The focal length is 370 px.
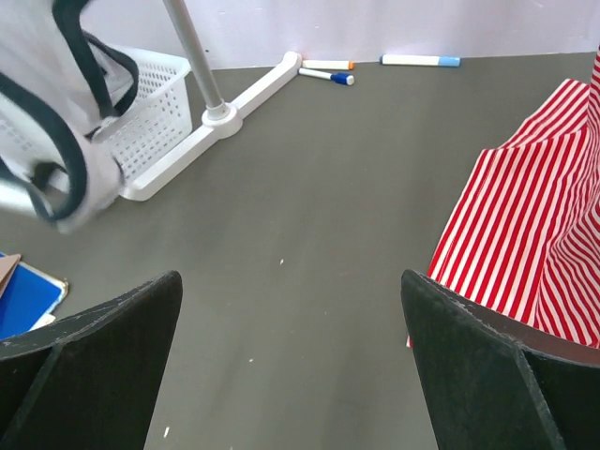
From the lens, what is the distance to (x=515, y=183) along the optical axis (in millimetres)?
381

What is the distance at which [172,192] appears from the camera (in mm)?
504

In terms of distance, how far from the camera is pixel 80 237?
0.489 meters

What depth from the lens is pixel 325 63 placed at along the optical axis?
618 mm

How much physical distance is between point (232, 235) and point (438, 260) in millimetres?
227

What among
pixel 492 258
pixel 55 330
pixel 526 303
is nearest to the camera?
pixel 55 330

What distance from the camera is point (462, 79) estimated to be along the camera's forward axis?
20.47 inches

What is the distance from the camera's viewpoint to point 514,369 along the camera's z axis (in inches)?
2.85

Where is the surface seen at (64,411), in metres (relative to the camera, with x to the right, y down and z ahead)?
(-0.048, 0.037, 0.074)

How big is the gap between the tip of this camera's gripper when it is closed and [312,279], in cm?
22.3

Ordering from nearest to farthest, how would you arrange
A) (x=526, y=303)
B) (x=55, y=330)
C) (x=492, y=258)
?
(x=55, y=330)
(x=526, y=303)
(x=492, y=258)

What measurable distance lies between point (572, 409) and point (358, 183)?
389mm

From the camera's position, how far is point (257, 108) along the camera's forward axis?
59.1 centimetres

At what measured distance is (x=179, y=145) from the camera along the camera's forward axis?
53.7cm

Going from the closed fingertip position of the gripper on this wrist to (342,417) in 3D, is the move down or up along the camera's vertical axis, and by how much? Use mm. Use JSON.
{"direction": "down", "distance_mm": 128}

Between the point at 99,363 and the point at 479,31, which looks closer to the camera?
the point at 99,363

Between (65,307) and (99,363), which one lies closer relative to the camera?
(99,363)

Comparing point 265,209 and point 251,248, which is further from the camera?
point 265,209

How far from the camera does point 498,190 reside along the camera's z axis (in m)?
0.380

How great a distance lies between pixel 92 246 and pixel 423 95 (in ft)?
1.620

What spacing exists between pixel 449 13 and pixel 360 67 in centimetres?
14.7

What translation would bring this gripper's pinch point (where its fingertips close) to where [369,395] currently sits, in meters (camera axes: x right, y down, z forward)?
(0.059, 0.113, 0.141)

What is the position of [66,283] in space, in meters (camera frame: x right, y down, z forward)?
(-0.280, 0.066, 0.436)

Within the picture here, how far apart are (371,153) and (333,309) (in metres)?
0.219

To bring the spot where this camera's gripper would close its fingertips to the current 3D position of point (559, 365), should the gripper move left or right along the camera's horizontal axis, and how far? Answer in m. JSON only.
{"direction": "right", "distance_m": 0.047}

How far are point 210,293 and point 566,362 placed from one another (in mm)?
356

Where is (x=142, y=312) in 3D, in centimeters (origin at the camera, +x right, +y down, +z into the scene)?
(-4.8, 2.5, 11.0)
